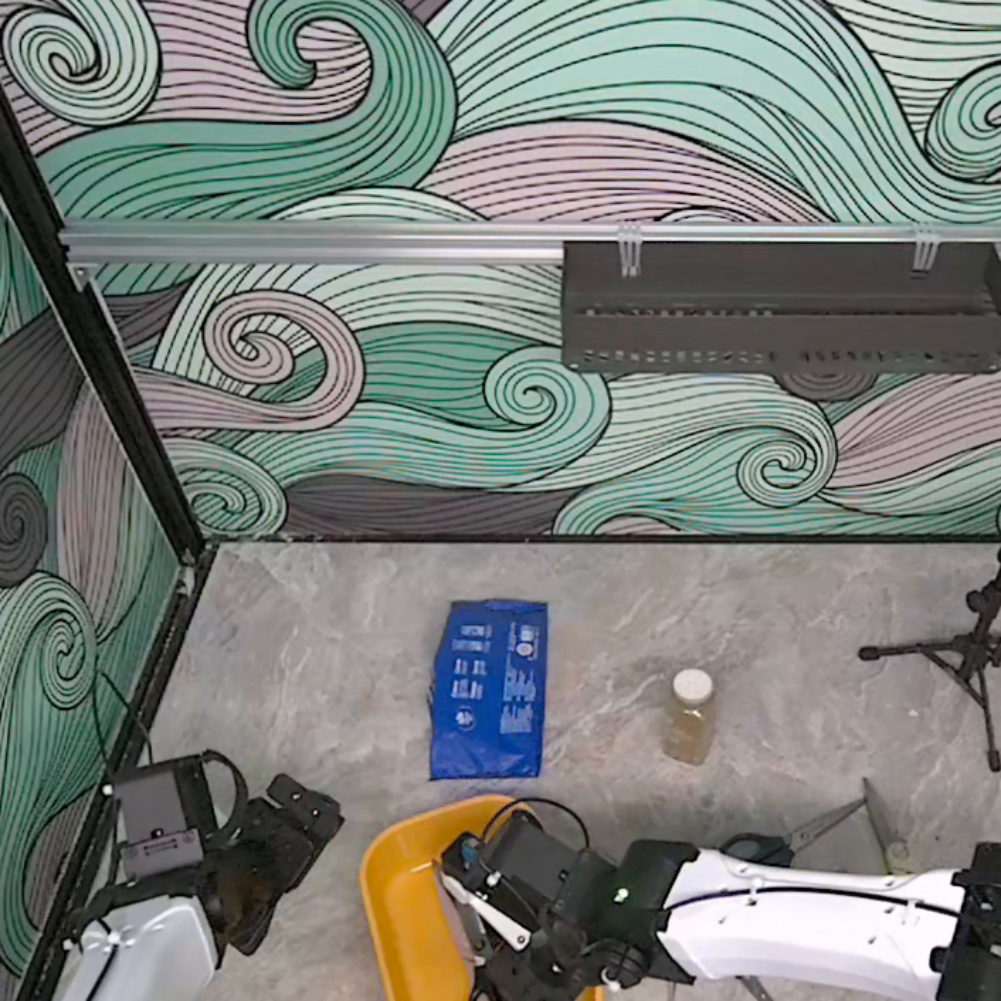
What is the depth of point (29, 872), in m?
0.958
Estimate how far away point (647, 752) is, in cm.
105.3
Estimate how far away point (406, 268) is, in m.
1.020
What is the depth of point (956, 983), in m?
0.482
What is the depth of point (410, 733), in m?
1.064
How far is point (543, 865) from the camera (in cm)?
67.3
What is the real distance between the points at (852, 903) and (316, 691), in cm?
71.4
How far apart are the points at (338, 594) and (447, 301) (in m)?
0.362
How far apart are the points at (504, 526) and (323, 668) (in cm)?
28.0
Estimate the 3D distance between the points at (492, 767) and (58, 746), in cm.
42.4
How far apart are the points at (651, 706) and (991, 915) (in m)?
0.573
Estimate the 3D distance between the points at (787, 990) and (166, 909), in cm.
51.9
